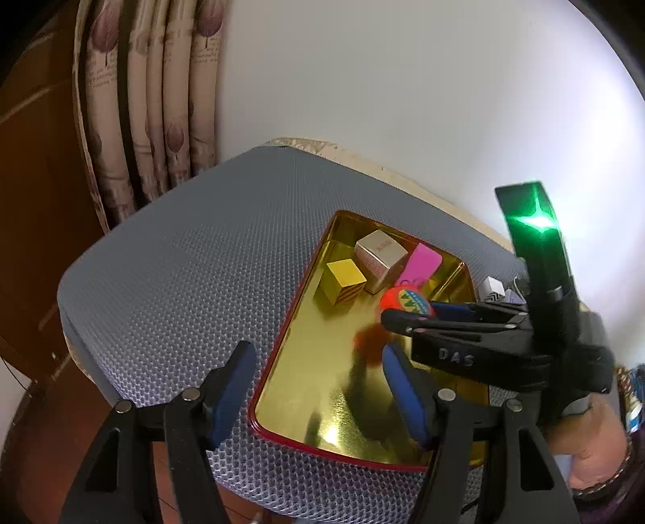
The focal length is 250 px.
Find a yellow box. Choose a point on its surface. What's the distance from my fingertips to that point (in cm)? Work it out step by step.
Where the fingertips would meet: pixel (319, 344), depth ≈ 13.1 cm
Yellow box: pixel (343, 281), depth ≈ 23.4 cm
Forward = object depth − fingertip depth = 23.4 − 13.1 = 10.3 cm
Right of the fingertips ≈ 2.2 cm
Down from the fingertips ≈ -3.3 cm
Distance = √(forward² + right² + down²) = √(10.3² + 2.2² + (-3.3)²) = 11.0 cm
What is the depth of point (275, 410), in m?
0.177
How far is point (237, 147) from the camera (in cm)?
65.6
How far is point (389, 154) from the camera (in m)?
0.509
